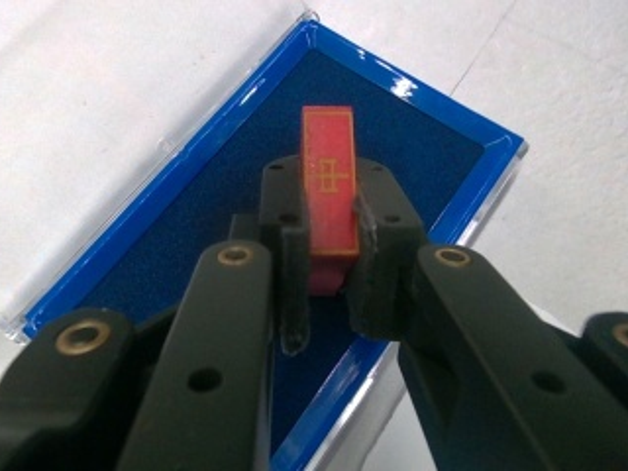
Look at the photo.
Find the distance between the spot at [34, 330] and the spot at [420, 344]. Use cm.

The distance separating the spot at [34, 330] and the spot at [420, 344] is roughly 9.9 cm.

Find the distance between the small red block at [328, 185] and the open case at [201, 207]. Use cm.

The distance separating the small red block at [328, 185] and the open case at [201, 207] is roughly 4.4 cm.

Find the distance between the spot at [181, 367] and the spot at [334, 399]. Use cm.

The distance separating the spot at [181, 367] and the spot at [334, 399] is roughly 6.2 cm.

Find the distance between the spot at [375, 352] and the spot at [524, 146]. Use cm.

The distance separating the spot at [375, 352] and the spot at [524, 146] is roughly 7.8 cm.

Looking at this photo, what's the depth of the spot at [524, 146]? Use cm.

The range from the camera to the spot at [524, 146] is 13.2 cm.

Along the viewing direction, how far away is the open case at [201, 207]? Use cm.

In this image, the depth of the open case at [201, 207] is roughly 12.5 cm.

